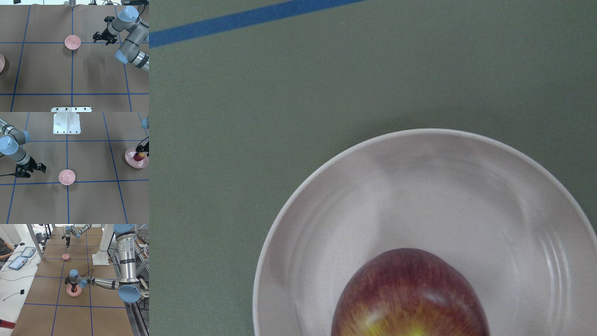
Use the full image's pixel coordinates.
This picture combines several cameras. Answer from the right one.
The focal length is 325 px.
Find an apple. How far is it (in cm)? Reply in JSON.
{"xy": [408, 298], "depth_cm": 13.8}
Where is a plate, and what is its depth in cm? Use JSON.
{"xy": [429, 190], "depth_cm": 20.4}
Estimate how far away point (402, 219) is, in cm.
20.5
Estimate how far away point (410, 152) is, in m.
0.19
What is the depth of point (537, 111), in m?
0.21
